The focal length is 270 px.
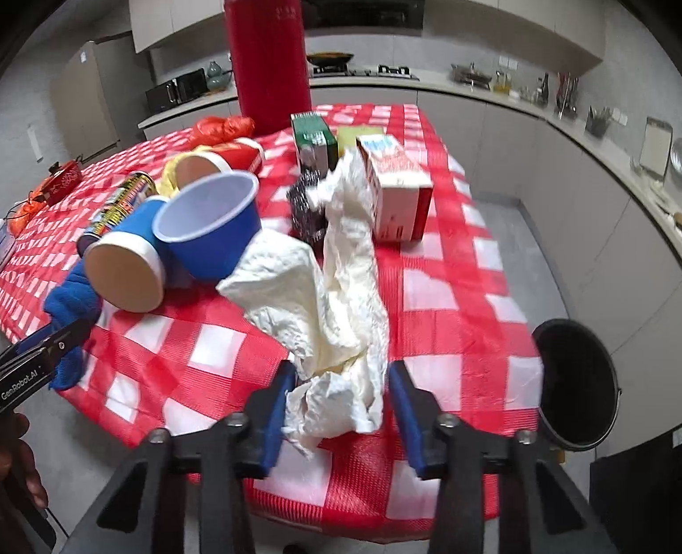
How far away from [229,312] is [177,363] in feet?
0.160

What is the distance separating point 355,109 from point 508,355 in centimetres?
53.3

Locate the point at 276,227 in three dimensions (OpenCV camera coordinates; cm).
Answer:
(-5.4, -4.2, 22.2)

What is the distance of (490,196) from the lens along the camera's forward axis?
1734mm

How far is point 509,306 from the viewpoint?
15.4 cm

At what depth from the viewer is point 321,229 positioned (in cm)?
18.0

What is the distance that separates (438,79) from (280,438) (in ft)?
6.645

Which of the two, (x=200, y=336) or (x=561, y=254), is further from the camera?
(x=561, y=254)

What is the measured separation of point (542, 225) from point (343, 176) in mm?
1838

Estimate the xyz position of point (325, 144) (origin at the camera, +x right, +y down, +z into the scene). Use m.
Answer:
(-0.014, -0.119, 0.222)

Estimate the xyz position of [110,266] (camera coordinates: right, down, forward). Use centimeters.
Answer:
(-16.1, -1.1, 14.0)

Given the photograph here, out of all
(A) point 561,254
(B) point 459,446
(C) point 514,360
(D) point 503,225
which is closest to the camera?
(B) point 459,446

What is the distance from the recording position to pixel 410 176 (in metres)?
0.175

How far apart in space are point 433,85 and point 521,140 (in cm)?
68.8

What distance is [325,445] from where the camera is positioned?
0.360ft

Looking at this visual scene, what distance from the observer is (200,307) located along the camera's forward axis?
0.170 metres

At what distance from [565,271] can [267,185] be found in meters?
1.604

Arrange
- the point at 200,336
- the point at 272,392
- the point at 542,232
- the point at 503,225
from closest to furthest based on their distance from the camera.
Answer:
the point at 272,392, the point at 200,336, the point at 542,232, the point at 503,225

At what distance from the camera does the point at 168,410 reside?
11.9 cm

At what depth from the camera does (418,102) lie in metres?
1.341

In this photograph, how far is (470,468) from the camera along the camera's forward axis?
51 millimetres

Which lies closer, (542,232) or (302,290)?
(302,290)

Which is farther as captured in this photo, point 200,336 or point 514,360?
point 200,336
